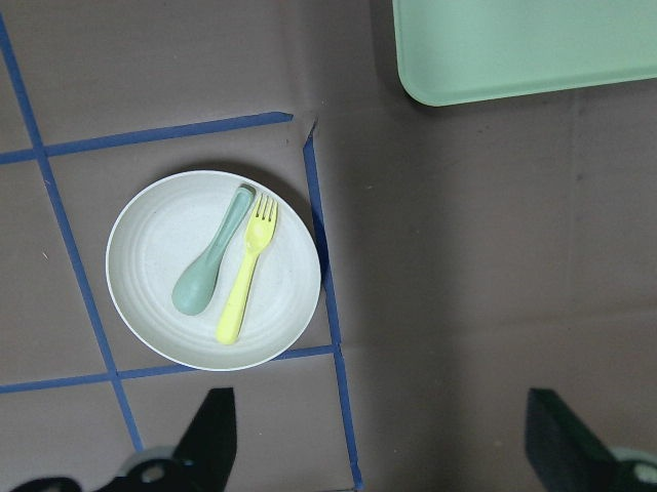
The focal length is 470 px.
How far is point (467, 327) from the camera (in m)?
0.490
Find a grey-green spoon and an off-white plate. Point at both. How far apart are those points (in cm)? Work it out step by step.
Grey-green spoon: pixel (192, 292), depth ≈ 46.4 cm
Off-white plate: pixel (167, 224), depth ≈ 45.2 cm
Difference in the image plane ≈ 6.9 cm
Depth difference = 46.4 − 45.2 = 1.2 cm
Straight-line distance = √(difference in the image plane² + depth difference²) = √(6.9² + 1.2²) = 7.0 cm
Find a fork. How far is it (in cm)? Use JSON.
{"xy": [261, 226], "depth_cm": 44.5}
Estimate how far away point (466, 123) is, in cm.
42.5
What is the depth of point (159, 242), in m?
0.457
